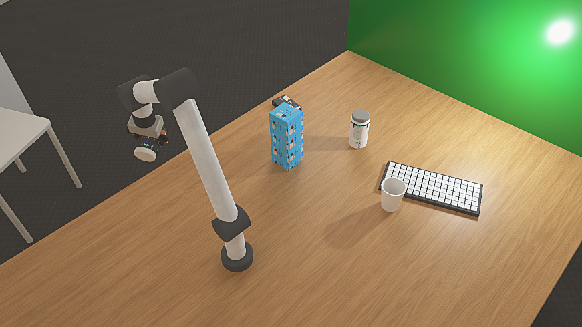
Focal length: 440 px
From the lens, the box located at (286, 135) is about 1.35 metres away.
In the real scene, the keyboard located at (437, 188) and the jar located at (359, 129) are separated by 0.31 metres, point to point.
The z-distance from the camera to the jar located at (359, 129) is 1.45 metres.
Comparing the point at (327, 141) and the cup located at (393, 189), the more distant object is the point at (327, 141).
Between the point at (123, 135) and the point at (406, 183), the object deeper in the scene is the point at (123, 135).
From the viewpoint of this photo, the keyboard located at (437, 188) is 1.37 metres away.
